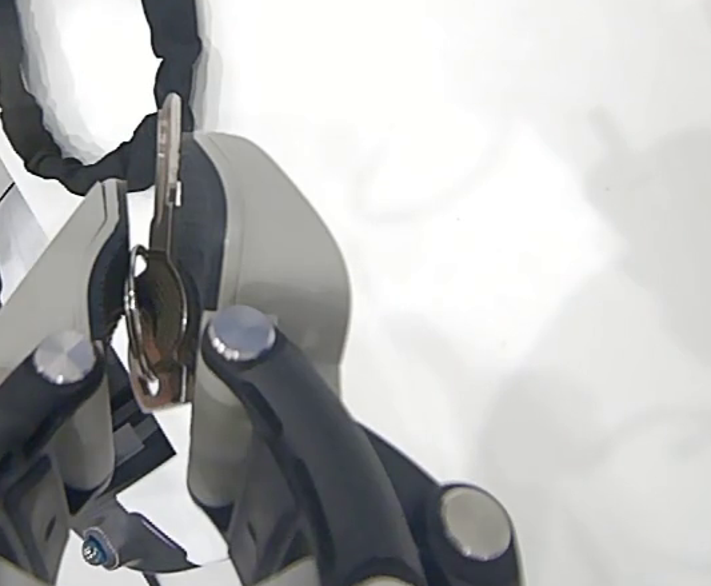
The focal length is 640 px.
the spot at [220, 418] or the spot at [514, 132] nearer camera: The spot at [220, 418]
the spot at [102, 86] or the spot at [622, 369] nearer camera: The spot at [622, 369]
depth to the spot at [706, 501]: 29.1 cm
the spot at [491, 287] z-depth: 29.9 cm
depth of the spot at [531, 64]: 26.4 cm
